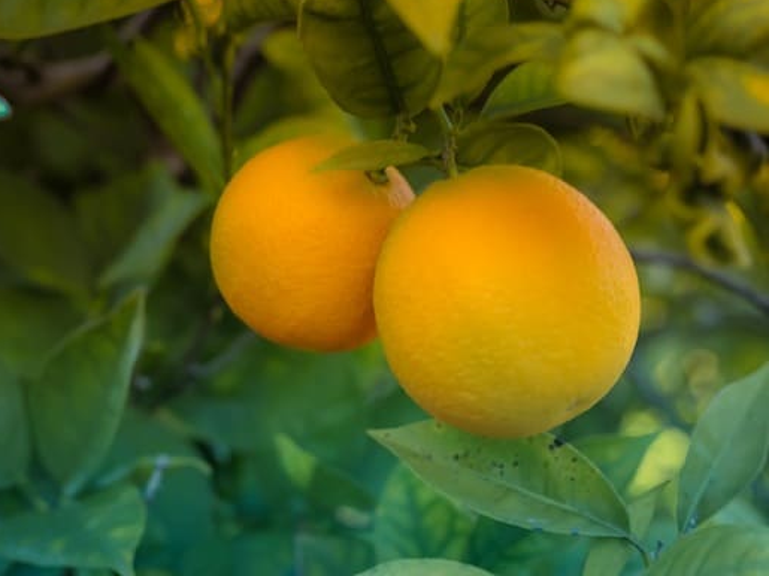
- If you measured from the camera, how much farther would the green leaf seen at (x=511, y=478) be than the ripe orange seen at (x=505, y=300)? [cm] Round it. Format: JSON
- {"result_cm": 7}
- If you measured from the camera, how much farther would point (x=720, y=417) be than point (x=705, y=132)? [cm] Round it. Format: JSON
- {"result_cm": 9}
- If you measured from the camera, how much farther would point (x=456, y=151) be than point (x=626, y=9)? [cm] Round it. Format: JSON
- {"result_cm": 7}
- Give the 3D distance separating point (x=456, y=151) and point (x=720, y=417). [cm] Round it. Format: JSON
- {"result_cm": 12}
